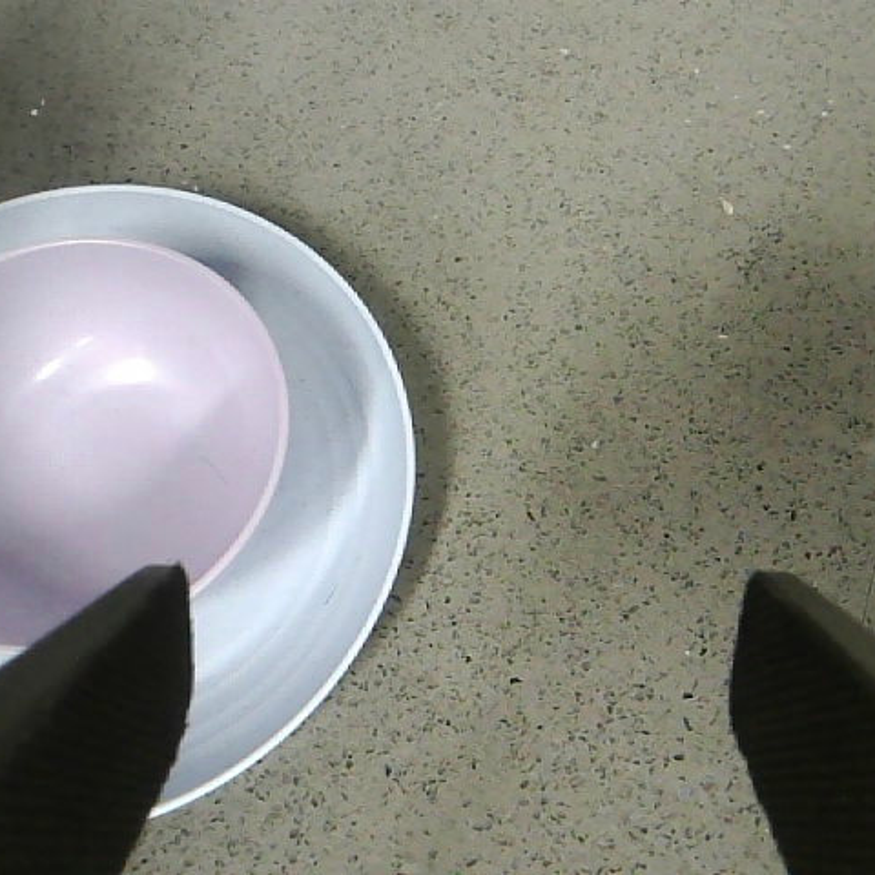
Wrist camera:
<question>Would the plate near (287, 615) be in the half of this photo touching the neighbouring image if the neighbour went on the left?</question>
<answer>yes</answer>
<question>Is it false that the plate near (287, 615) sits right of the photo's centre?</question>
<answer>yes</answer>
